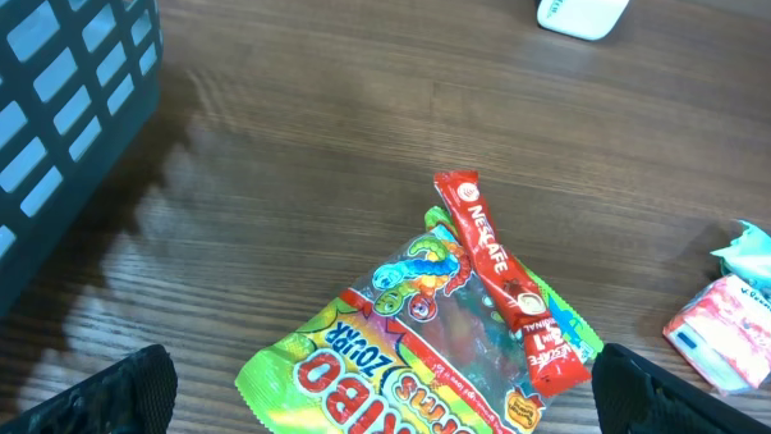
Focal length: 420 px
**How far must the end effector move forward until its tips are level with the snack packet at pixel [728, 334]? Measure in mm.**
134

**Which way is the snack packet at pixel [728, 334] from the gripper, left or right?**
right

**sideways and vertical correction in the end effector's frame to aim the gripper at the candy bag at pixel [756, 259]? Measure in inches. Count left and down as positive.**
[-10.5, 3.4]

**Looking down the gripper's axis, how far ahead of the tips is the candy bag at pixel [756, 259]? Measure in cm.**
18.7

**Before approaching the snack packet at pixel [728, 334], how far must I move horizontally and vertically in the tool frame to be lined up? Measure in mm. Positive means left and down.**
[-218, 110]

